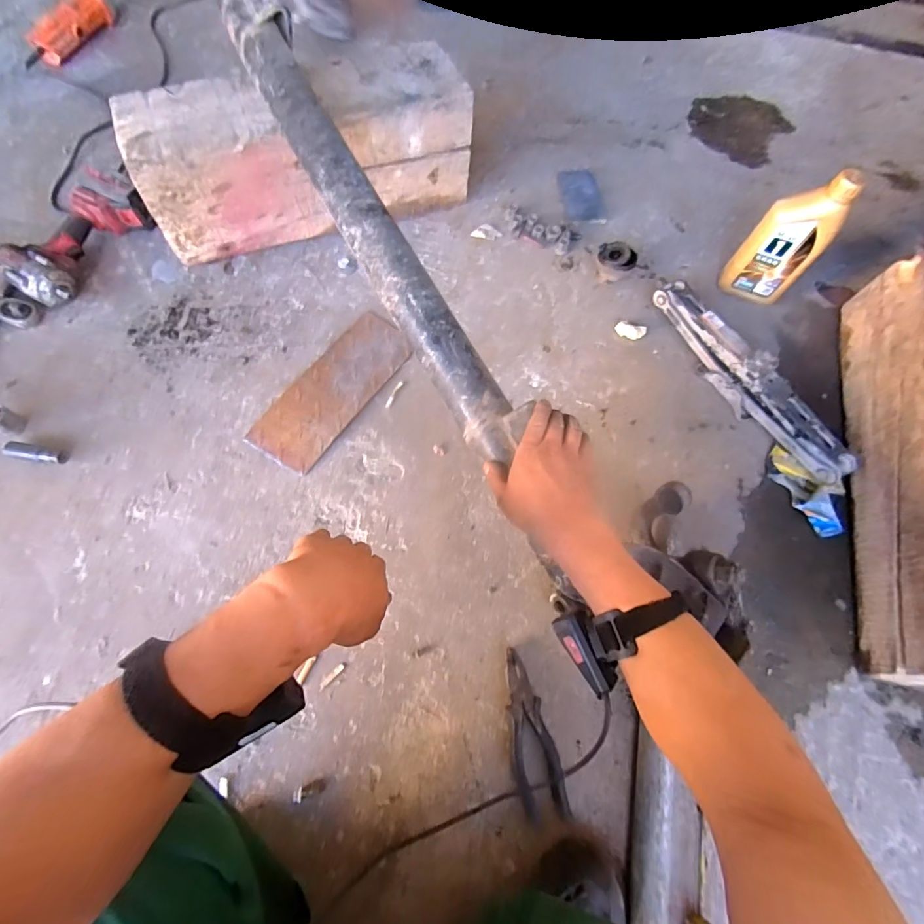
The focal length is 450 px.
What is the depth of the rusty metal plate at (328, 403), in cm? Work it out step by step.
Opposite edges: (391, 322), (271, 457)
Actual span parallel to the image plane ~ 29.8 cm
Apparent span = sqrt((391 - 271)**2 + (457 - 322)**2) = 181 px
Distance from the camera = focal length * actual span / apparent span = 450 * 29.8 / 181 = 74.1 cm
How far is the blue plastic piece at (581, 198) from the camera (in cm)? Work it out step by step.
Opposite edges: (581, 169), (581, 221)
Actual span parallel to the image plane ~ 10.6 cm
Apparent span = 221 - 169 = 52 px
Distance from the camera = focal length * actual span / apparent span = 450 * 10.6 / 52 = 91.7 cm
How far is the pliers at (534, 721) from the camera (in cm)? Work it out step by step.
Opposite edges: (509, 647), (539, 821)
Actual span parallel to the image plane ~ 22.3 cm
Apparent span = sqrt((539 - 509)**2 + (821 - 647)**2) = 177 px
Distance from the camera = focal length * actual span / apparent span = 450 * 22.3 / 177 = 56.7 cm
